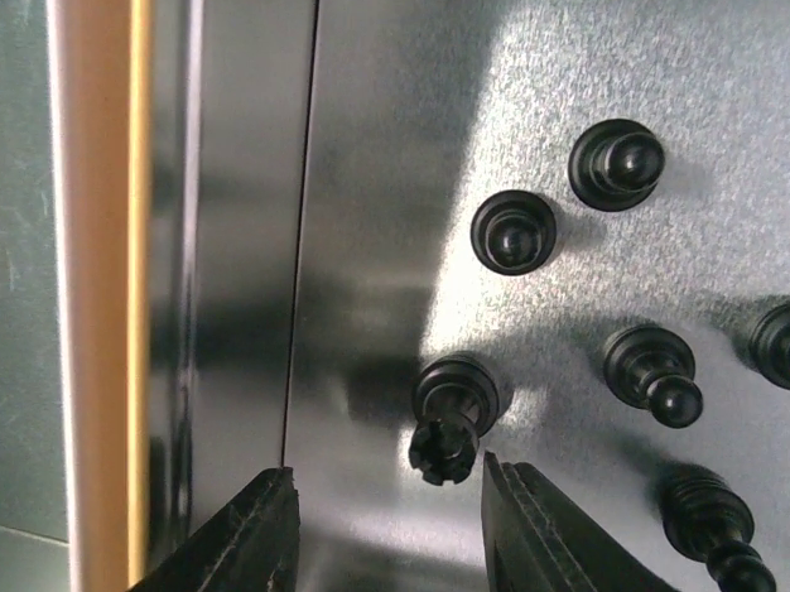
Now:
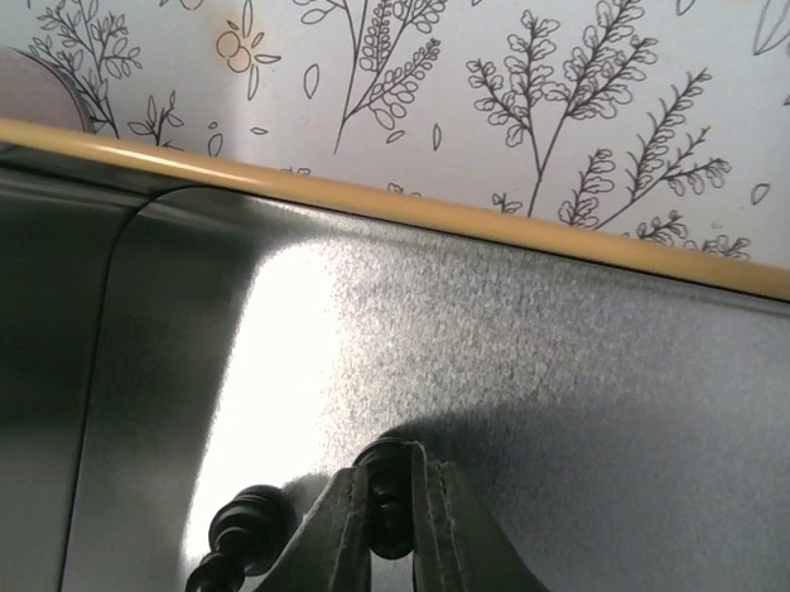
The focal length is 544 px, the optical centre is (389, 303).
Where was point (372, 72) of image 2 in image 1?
out of view
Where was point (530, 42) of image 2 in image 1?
out of view
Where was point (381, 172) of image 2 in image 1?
out of view
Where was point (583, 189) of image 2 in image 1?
out of view
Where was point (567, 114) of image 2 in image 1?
out of view
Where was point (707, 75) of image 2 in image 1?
out of view
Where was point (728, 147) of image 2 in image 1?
out of view
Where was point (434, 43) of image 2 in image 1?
out of view
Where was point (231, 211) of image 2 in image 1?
out of view
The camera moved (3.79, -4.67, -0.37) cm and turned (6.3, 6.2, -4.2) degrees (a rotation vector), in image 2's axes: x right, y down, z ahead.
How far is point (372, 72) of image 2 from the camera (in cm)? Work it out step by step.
Same point in image 1: out of view, so can't triangulate
Depth: about 10.6 cm
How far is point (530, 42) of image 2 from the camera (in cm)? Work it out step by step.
Same point in image 1: out of view, so can't triangulate
Depth: about 10.2 cm
